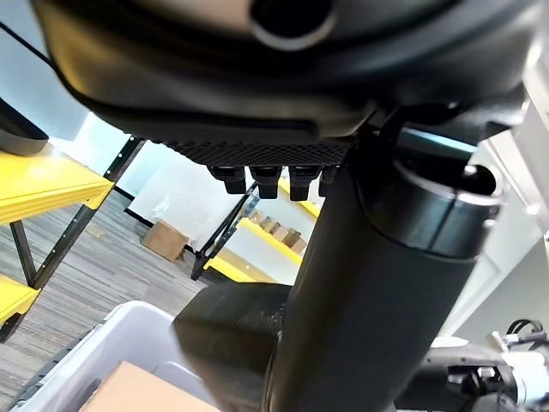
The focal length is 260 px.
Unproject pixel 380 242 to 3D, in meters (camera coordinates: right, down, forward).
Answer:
(0.021, 0.006, 0.057)

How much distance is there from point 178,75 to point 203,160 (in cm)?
4.7

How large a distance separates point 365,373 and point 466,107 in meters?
0.068

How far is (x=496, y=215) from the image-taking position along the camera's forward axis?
0.053 meters

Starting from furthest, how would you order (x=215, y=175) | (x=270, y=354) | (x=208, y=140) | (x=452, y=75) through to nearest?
(x=215, y=175) → (x=270, y=354) → (x=208, y=140) → (x=452, y=75)

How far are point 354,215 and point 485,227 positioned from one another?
0.085 ft

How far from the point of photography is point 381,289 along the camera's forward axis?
0.195ft

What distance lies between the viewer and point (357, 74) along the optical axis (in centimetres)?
4.6

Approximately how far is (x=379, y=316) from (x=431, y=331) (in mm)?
14

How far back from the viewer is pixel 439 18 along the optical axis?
0.127ft

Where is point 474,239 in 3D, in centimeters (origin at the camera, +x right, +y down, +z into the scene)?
(3.9, 0.5, 5.4)

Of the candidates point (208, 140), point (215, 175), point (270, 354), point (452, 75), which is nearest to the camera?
point (452, 75)

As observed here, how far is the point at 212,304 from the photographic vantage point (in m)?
0.136

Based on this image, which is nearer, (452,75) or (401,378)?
(452,75)

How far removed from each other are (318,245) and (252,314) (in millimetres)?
60

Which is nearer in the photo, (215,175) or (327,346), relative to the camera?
(327,346)

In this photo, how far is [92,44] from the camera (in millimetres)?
44

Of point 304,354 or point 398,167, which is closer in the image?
point 398,167

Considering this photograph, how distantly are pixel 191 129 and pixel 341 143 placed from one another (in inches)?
1.57

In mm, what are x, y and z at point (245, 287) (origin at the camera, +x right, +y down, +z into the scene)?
(-20, 35, 129)

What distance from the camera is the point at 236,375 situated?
0.374ft

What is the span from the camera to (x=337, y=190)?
0.221 ft

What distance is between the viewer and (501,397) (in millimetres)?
262
